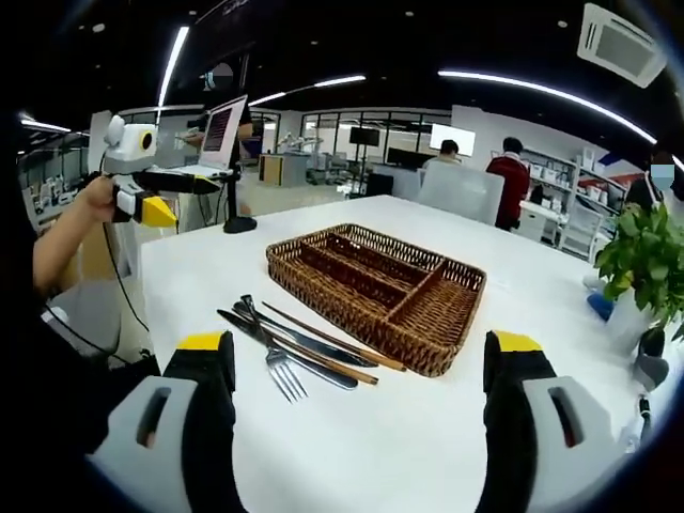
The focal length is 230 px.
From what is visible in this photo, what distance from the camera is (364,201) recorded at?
1.11 m

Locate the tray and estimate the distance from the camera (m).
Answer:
(377, 280), 0.355 m

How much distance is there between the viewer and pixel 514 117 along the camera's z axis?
3.33 m

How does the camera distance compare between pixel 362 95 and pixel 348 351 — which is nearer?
pixel 348 351

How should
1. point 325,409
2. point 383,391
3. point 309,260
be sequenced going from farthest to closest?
point 309,260, point 383,391, point 325,409

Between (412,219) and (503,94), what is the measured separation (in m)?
4.37

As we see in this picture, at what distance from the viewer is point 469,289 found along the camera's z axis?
0.42 metres

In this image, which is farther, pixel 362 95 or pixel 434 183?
pixel 362 95

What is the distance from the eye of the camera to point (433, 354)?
21.9 centimetres

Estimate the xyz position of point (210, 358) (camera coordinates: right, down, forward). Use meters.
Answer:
(-0.060, 0.050, 0.072)

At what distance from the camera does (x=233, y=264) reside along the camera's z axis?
0.43 metres

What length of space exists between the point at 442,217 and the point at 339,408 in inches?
40.83

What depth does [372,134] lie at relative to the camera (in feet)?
12.55

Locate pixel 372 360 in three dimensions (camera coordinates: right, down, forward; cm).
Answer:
(2.4, 15.0, 25.4)

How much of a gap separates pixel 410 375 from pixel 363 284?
0.575 feet

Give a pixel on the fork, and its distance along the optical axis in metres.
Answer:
(280, 377), 0.209 metres

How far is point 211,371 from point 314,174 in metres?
5.14

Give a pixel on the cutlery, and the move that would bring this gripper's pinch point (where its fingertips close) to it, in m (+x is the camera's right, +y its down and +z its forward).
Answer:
[294, 344], offset (-0.086, 0.078, 0.134)

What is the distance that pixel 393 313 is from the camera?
0.28 m

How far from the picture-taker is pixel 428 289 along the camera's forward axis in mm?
393
